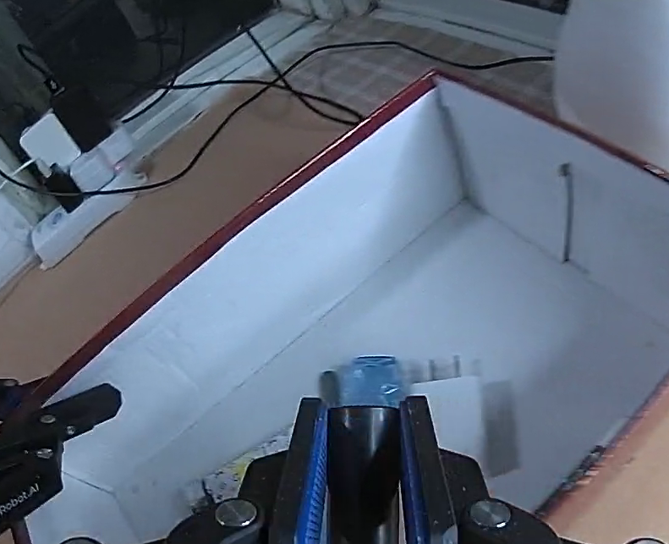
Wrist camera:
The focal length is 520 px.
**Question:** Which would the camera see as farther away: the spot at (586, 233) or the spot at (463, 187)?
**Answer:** spot at (463, 187)

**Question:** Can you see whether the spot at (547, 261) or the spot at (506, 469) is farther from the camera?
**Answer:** spot at (547, 261)

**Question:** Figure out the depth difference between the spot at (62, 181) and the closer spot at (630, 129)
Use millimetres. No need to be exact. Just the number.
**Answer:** 202

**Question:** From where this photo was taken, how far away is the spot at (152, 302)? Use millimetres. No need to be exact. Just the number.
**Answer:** 241

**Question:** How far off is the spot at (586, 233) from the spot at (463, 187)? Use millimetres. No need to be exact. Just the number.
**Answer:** 99

